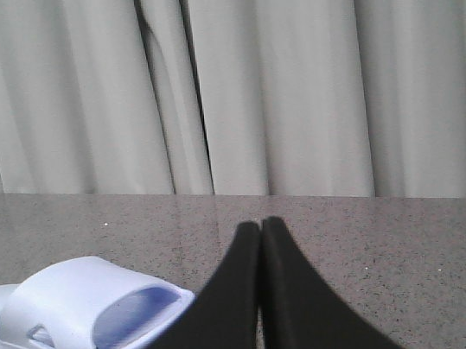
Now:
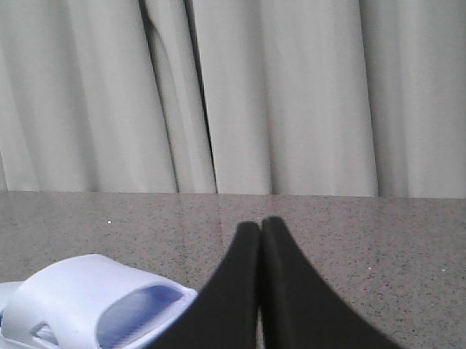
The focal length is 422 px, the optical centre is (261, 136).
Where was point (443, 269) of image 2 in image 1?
[439, 269]
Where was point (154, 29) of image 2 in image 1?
[150, 31]
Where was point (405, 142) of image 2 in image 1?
[401, 143]
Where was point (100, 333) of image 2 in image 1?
[97, 335]
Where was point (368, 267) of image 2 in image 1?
[365, 267]
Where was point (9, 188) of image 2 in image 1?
[5, 191]
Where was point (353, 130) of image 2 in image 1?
[349, 130]
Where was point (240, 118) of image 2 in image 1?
[237, 120]
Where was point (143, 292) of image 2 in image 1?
[139, 294]
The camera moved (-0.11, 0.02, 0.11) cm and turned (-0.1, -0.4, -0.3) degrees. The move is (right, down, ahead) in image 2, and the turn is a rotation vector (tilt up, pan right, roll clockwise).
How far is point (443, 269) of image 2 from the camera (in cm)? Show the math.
Match in image 1: (439, 269)
Lens distortion: small
Corrected for the turn = (439, 269) rotated by (0.1, 0.4, 0.3) degrees = (442, 270)
Disparity in x = 442 - 443 = -1 px, too small to triangulate
Depth ≈ 44.0 cm
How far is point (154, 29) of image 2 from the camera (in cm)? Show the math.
Match in image 1: (150, 31)
Lens distortion: small
Corrected for the turn = (150, 31) rotated by (0.1, 0.4, 0.3) degrees = (154, 30)
Disparity in y = 30 - 29 = 1 px, too small to triangulate
Depth ≈ 72.2 cm
